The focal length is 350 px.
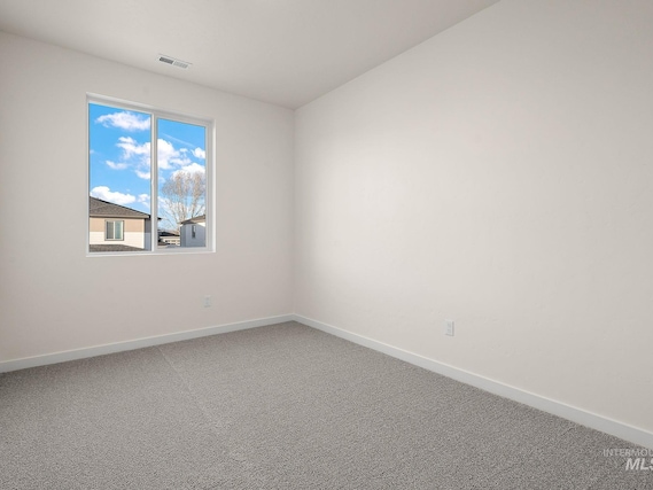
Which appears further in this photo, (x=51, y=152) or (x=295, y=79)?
(x=295, y=79)

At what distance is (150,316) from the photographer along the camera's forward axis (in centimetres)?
355

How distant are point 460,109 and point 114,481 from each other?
3.15 meters

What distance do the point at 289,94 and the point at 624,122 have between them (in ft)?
10.3

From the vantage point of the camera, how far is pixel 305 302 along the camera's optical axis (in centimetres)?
446

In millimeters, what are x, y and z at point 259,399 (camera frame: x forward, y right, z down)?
(2414, -457, 1059)

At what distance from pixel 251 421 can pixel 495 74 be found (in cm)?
285

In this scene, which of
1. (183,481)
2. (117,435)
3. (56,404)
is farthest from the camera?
(56,404)

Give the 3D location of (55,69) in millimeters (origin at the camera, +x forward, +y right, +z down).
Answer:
(2999, -2330, -1509)

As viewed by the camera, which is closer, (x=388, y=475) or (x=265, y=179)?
(x=388, y=475)

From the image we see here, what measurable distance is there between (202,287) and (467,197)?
283 centimetres

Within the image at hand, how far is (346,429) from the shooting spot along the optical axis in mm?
2052

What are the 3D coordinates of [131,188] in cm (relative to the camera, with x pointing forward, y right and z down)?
(358, -199, -57)

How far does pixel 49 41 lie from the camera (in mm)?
2938

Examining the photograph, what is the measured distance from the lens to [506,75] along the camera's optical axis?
8.17ft

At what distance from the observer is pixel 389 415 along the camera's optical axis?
2.21 metres

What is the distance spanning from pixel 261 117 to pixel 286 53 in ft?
3.96

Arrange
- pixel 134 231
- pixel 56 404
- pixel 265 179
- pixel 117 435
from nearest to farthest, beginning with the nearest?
pixel 117 435, pixel 56 404, pixel 134 231, pixel 265 179

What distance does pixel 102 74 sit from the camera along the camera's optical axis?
3223 mm

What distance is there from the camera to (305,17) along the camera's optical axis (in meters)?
2.67

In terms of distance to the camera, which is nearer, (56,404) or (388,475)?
(388,475)

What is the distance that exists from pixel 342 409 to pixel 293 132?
3451 millimetres

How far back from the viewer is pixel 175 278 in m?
3.71
